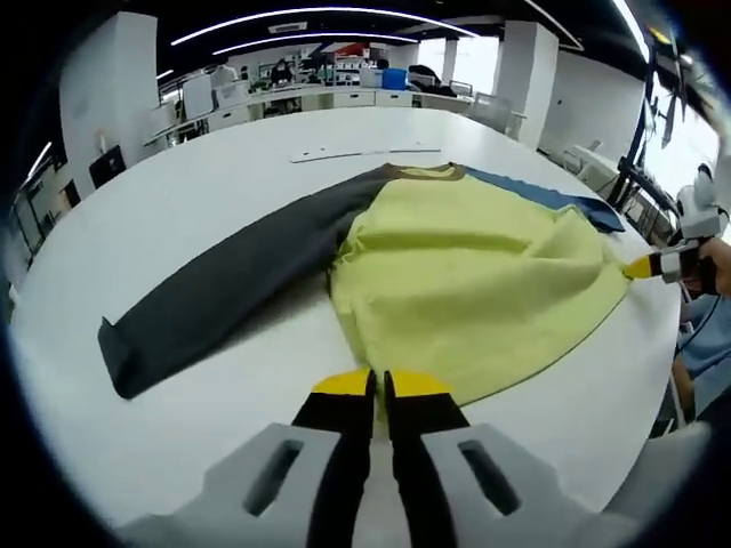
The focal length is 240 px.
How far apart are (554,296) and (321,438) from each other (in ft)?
0.651

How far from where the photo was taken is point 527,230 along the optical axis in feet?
0.794

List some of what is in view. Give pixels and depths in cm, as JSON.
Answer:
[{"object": "garment", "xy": [481, 274], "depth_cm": 16.3}, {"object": "white table", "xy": [205, 194], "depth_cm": 29.5}]

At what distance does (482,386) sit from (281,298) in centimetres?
15.2

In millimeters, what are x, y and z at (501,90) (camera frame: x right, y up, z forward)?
(2253, 3207, 2990)

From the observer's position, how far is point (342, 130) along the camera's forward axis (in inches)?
20.70

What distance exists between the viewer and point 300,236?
0.699ft

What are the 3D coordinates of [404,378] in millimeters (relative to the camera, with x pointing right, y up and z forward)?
(13, -48, 99)

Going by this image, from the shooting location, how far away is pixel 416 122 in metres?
0.644

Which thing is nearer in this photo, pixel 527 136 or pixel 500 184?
pixel 500 184

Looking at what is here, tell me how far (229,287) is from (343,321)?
0.100 meters

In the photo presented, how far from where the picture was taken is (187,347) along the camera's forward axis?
0.129 metres

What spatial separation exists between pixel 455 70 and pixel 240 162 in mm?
5968

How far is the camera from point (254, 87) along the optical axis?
11.141ft

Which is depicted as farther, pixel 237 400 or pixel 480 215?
pixel 480 215

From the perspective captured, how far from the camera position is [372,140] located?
45.4 centimetres

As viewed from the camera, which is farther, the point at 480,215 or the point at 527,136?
the point at 527,136

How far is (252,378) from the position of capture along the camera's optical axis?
0.125m
